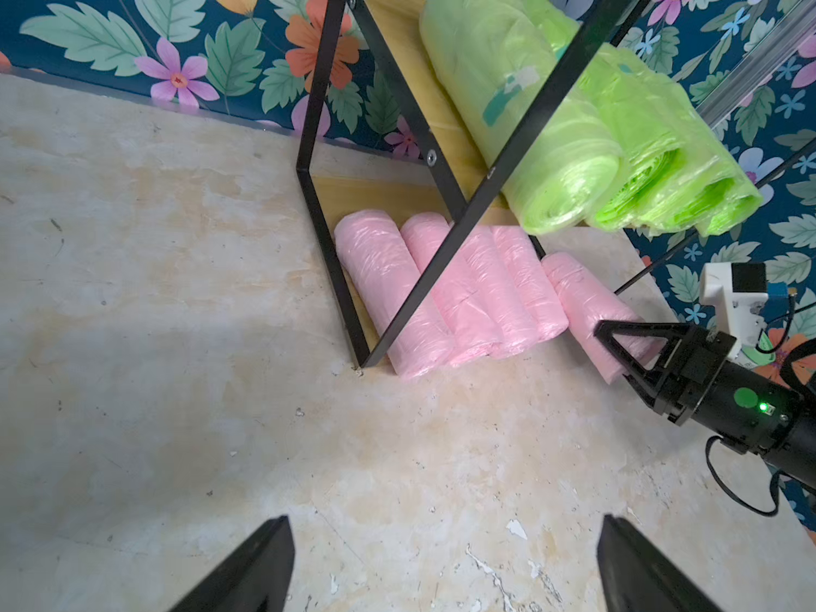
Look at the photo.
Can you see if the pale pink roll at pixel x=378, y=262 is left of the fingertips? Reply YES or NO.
YES
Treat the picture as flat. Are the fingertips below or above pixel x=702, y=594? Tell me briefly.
In the picture, the fingertips are above pixel x=702, y=594.
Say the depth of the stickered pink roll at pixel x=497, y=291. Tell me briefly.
Roughly 13.1 inches from the viewpoint.
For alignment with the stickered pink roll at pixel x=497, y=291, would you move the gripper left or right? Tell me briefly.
Pretty sure it's right.
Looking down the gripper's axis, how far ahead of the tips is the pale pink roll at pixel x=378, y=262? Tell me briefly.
Looks like 8.7 inches.
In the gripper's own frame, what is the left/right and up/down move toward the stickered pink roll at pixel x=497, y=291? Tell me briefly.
It's 1.6 inches to the right and 1.3 inches down.
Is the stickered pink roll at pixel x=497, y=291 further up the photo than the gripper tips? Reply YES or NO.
YES.
